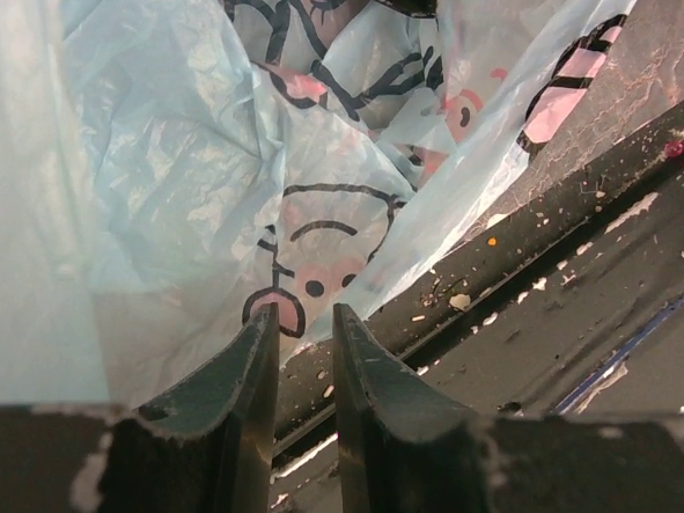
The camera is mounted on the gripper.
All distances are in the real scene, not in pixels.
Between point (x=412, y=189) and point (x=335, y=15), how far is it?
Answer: ~3.0 inches
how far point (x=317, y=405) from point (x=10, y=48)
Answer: ~6.5 inches
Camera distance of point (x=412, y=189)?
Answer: ~6.6 inches
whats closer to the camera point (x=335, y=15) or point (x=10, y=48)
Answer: point (x=10, y=48)
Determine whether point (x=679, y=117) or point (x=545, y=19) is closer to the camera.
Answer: point (x=545, y=19)
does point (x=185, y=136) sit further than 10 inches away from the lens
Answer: nope
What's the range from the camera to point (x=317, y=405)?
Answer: ~8.0 inches
